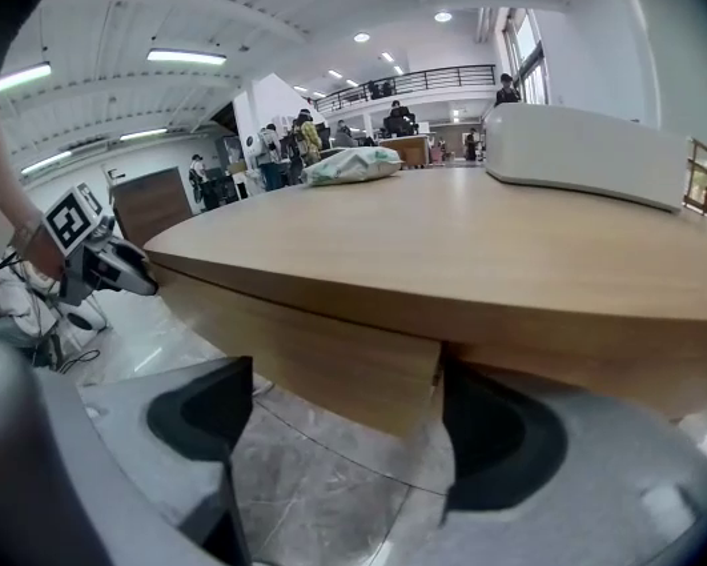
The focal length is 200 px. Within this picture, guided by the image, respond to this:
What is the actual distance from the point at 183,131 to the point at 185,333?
669.3cm

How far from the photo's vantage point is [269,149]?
274.5 centimetres

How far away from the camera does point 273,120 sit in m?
3.755

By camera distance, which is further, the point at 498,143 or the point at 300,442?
the point at 300,442

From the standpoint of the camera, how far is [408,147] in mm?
2257

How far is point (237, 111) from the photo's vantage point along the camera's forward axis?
323.7 cm

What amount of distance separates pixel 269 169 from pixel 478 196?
3.794 meters

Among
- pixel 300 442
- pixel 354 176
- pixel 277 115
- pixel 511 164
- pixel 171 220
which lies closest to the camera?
pixel 511 164

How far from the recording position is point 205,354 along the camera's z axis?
24.38 inches

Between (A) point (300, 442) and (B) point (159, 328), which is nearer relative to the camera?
(A) point (300, 442)

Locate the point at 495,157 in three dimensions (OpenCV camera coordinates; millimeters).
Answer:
(187, -156, 201)

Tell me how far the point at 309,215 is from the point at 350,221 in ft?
0.170

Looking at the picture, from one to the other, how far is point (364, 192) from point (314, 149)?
3.143 m

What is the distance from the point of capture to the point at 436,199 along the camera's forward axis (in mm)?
144

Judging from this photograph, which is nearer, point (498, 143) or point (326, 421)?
point (498, 143)

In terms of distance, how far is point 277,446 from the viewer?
0.374 meters

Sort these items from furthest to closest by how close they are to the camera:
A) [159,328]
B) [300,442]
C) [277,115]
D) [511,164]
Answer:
[277,115], [159,328], [300,442], [511,164]

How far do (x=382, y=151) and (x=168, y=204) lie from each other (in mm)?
1461

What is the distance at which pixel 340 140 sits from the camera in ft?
9.974

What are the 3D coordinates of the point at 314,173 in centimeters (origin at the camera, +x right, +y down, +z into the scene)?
(-7.4, -21.2, 35.1)

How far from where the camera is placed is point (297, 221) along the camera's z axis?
14.3 centimetres

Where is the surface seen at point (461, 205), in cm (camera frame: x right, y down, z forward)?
(7.4, -5.1, 12.2)

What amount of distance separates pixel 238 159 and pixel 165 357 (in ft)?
19.123
